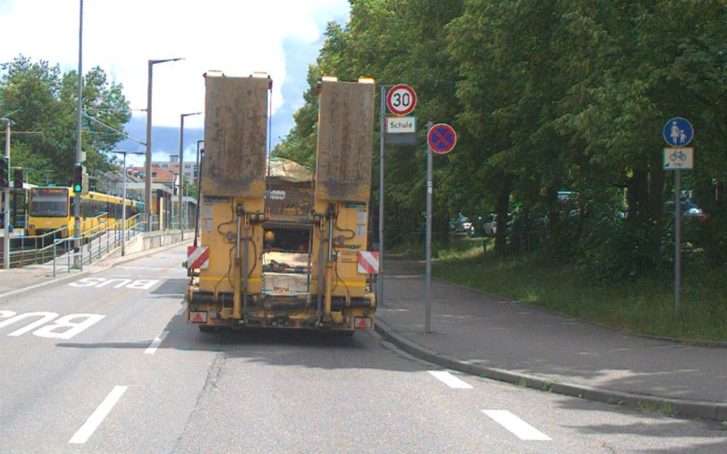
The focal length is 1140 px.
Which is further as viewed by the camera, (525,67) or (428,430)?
(525,67)

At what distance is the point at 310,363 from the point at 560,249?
21331mm

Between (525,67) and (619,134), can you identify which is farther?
(525,67)

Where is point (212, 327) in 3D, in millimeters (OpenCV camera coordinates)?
(-1919, 1224, 14412)

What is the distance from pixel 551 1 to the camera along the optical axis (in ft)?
65.1

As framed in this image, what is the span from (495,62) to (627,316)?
15.3 ft

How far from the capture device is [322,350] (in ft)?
50.6

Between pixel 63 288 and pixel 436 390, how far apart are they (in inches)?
634

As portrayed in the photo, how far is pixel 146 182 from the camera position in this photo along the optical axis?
193ft

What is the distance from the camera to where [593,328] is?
18.1 metres

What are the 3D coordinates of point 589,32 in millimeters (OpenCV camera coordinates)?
(3359, -2779, 17323)

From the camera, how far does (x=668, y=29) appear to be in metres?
16.5

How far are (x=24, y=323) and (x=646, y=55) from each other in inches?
395

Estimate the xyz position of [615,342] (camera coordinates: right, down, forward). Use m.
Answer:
(3.37, 1.49, 15.60)

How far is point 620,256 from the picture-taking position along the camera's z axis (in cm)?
2644

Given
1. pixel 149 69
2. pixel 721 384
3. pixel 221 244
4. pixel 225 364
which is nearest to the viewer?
pixel 721 384

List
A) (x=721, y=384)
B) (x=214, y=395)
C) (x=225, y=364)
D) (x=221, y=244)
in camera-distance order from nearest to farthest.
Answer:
(x=214, y=395)
(x=721, y=384)
(x=225, y=364)
(x=221, y=244)

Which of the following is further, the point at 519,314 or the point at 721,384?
the point at 519,314

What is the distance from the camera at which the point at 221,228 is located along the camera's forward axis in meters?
14.3

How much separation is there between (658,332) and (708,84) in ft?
11.7

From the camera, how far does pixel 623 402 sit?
10.9m

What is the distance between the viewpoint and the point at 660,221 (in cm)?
2735

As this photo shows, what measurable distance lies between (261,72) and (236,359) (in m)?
3.39
